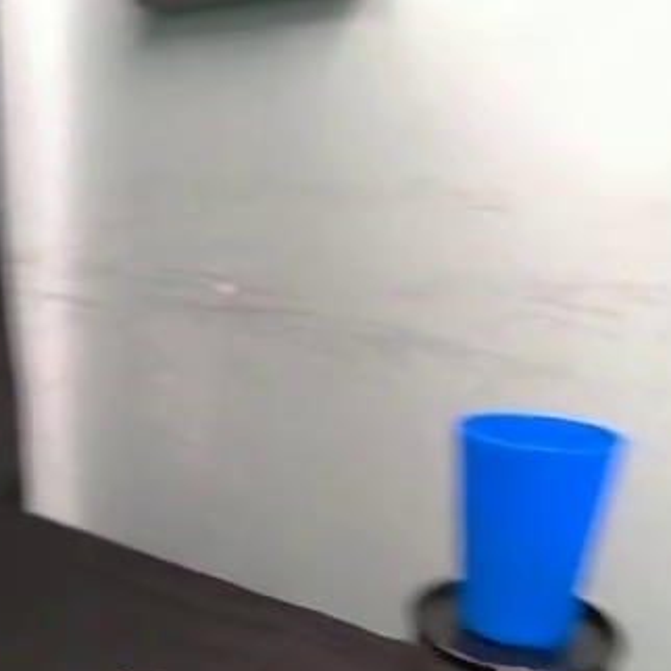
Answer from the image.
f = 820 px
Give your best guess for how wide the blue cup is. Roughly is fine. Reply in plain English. It's about 5cm across.
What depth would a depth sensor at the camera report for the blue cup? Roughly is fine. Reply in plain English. Approximately 29cm.
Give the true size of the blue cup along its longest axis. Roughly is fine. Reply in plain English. 10cm or so.
